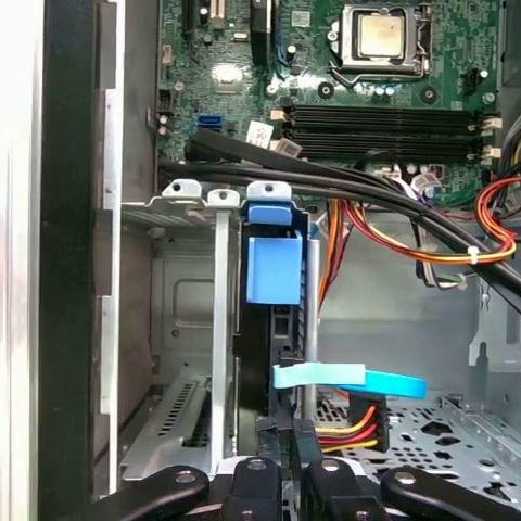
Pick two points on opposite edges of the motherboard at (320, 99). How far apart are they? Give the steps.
Physical span ≈ 24.2 cm
Endpoints: (159, 95), (495, 104)
Span in pixels = √((495 − 159)² + (104 − 95)²) = 336 px
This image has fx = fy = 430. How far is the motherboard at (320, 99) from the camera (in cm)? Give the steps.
Distance = focal length × physical span / span in pixels = 430 × 24.2 / 336 = 31.0 cm
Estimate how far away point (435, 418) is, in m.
0.30
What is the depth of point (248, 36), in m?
0.30
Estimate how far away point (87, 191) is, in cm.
15.1
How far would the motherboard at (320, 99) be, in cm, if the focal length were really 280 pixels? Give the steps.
Distance = focal length × physical span / span in pixels = 280 × 24.2 / 336 = 20.2 cm
